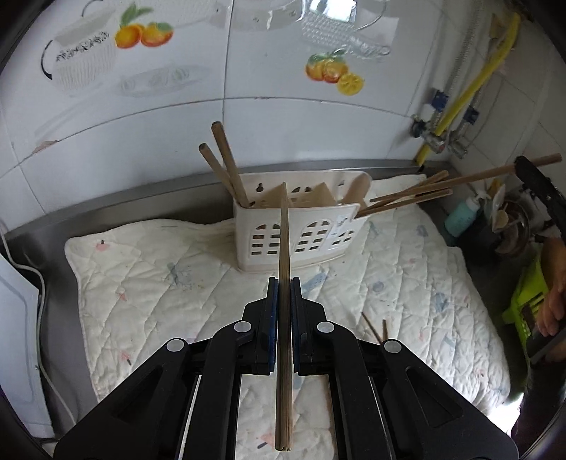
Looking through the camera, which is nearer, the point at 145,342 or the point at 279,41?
the point at 279,41

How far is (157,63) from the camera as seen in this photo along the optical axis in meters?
0.150

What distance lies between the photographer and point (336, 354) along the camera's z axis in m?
0.064

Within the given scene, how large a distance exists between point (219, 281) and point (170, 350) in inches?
10.04

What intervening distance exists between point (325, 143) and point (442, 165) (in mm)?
422

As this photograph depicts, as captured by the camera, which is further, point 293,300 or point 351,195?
point 351,195

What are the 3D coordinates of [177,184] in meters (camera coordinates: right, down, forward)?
(-0.150, -0.062, 0.272)

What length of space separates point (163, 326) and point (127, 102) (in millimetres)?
289

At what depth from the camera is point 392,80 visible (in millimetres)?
263

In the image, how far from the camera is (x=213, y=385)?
5.0cm

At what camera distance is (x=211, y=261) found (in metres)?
0.327

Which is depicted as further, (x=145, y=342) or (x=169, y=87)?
(x=145, y=342)

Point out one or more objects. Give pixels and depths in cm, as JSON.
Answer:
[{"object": "wooden chopstick", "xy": [283, 318], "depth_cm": 10.1}, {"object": "white utensil caddy", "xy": [301, 230], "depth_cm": 26.7}, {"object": "quilted mat", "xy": [159, 276], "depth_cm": 29.1}]

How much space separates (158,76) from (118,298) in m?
0.311

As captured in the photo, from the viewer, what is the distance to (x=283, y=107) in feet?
0.845

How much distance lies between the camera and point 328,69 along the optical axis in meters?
0.228

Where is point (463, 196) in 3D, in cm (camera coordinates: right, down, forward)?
(53.1, -9.6, 48.3)

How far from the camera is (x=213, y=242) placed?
34.0cm
